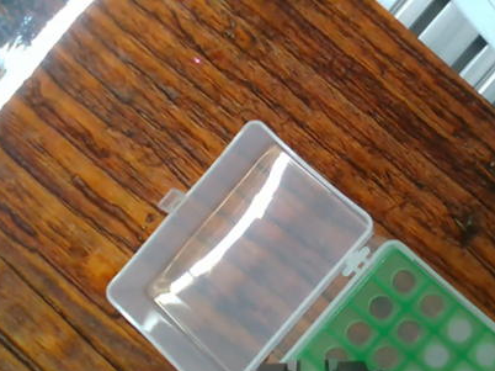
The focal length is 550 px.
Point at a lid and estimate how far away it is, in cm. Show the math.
Pixel: (254, 240)
Opposite edges: (156, 345), (310, 168)
Apparent size = √((310 - 156)² + (345 - 168)²) = 235 px
Real size ≈ 17.0 cm
Distance from the camera = focal length × real size / apparent size = 550 × 17.0 / 235 = 39.8 cm
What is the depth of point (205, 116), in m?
0.393
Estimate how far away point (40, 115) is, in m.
0.390
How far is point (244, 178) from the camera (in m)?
0.396
